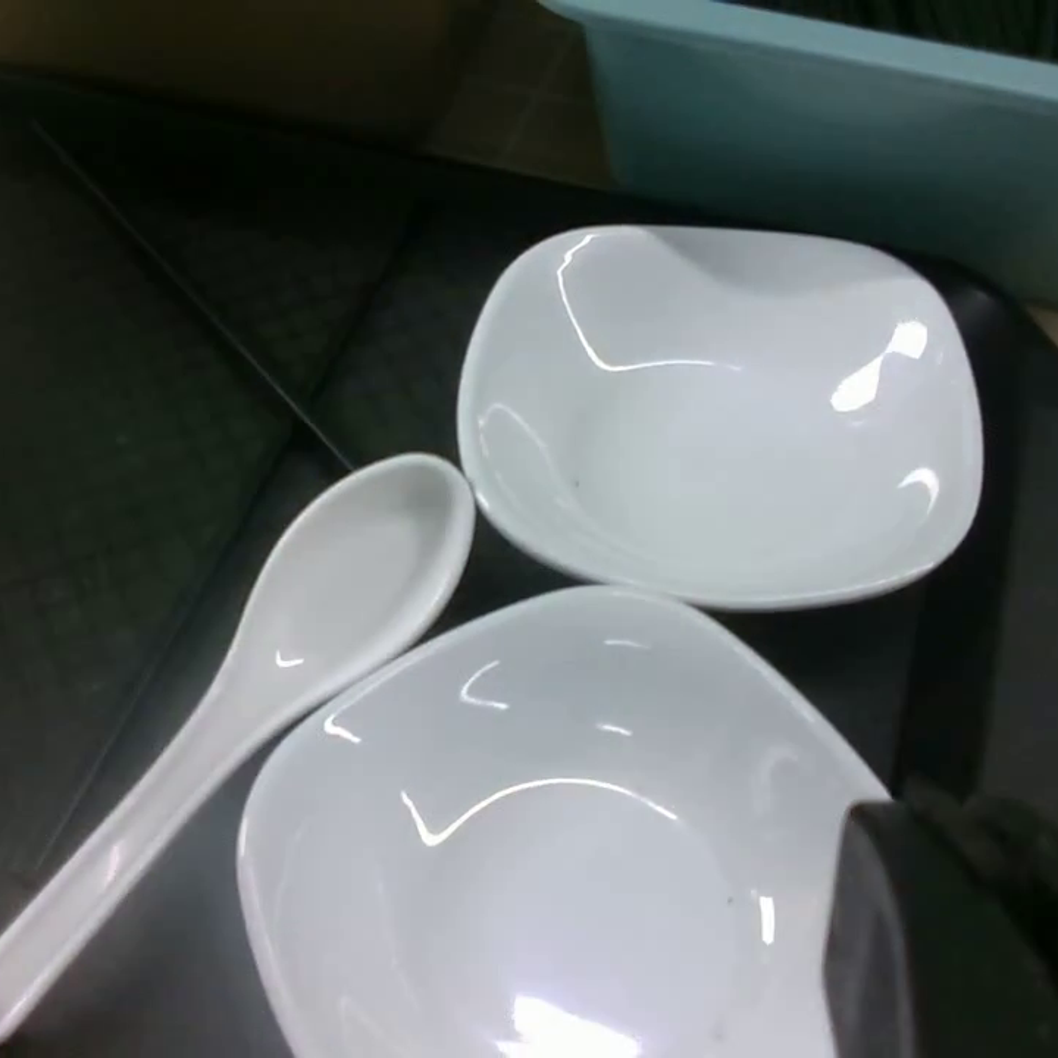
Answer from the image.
how wide the plate @ column 725, row 423 is in inches?
=> 5.2 inches
